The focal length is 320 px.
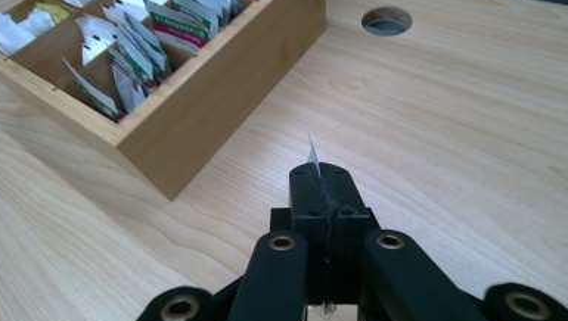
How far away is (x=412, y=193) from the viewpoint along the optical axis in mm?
223

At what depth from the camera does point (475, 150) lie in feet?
0.77

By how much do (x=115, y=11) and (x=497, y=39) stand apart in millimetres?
336

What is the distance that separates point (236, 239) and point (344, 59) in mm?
194

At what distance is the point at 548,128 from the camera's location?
0.773 ft

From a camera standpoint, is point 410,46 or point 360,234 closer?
point 360,234

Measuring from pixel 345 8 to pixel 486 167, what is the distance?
223 mm

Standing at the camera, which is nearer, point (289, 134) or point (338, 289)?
point (338, 289)

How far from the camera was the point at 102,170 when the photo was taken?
27.3 cm

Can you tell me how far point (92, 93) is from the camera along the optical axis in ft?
0.64

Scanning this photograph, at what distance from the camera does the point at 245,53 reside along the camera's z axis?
24.4 centimetres

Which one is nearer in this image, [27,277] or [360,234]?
[360,234]

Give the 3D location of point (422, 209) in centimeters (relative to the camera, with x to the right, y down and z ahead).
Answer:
(9.5, 3.4, 21.6)

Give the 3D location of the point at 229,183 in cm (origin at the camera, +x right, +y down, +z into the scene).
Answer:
(-4.2, 1.8, 24.9)

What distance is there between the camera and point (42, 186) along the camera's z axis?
273mm

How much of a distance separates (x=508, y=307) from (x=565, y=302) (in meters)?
0.18

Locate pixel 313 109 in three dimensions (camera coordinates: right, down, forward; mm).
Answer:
(26, -44, 277)

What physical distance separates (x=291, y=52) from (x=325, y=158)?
112 millimetres

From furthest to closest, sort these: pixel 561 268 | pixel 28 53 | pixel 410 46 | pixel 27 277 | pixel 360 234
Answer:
1. pixel 410 46
2. pixel 28 53
3. pixel 27 277
4. pixel 561 268
5. pixel 360 234

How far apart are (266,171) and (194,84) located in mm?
83

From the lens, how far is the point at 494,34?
11.66 inches

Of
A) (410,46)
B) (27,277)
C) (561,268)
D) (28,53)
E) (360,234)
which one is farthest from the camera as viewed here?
(410,46)

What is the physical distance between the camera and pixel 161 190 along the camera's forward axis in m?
0.23
